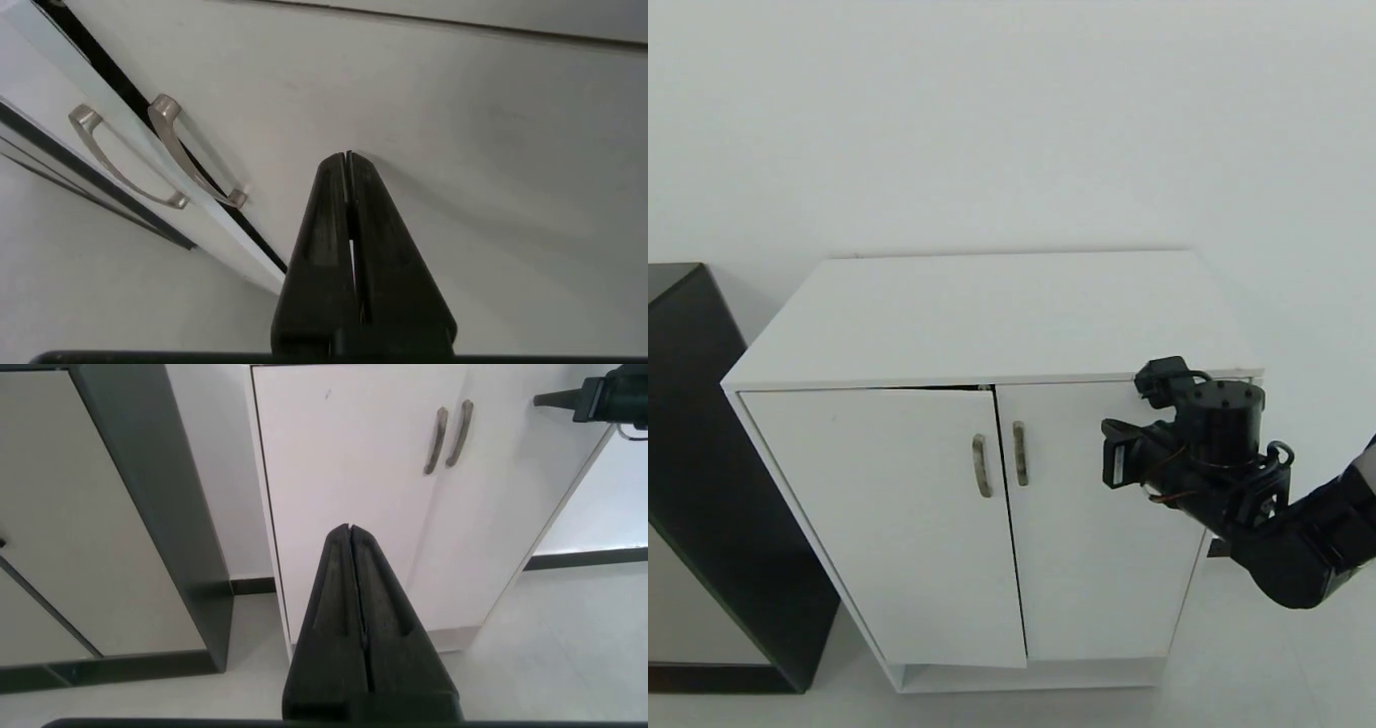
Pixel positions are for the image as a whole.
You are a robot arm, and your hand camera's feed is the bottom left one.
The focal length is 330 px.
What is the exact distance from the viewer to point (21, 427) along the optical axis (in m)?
0.429

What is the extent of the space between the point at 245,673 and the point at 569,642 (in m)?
1.061

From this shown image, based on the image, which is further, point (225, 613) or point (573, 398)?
point (225, 613)

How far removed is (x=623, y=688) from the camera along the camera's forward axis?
99.2 cm

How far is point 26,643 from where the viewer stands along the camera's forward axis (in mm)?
792

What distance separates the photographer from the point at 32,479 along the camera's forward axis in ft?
1.586

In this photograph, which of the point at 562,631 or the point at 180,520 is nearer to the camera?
the point at 180,520

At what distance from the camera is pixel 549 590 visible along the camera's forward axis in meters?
1.220

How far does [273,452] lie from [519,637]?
3.425ft

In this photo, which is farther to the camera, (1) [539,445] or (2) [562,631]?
(2) [562,631]

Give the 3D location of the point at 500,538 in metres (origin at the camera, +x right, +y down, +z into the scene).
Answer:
(0.371, -0.029, 0.684)

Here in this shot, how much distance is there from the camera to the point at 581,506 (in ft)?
3.611

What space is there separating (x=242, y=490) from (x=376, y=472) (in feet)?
1.576

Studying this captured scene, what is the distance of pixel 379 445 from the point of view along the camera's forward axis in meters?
0.497

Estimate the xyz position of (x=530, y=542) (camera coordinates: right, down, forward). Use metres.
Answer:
(0.447, -0.021, 0.702)

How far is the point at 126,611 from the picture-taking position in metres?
0.735

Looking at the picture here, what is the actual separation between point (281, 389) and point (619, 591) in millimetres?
1450
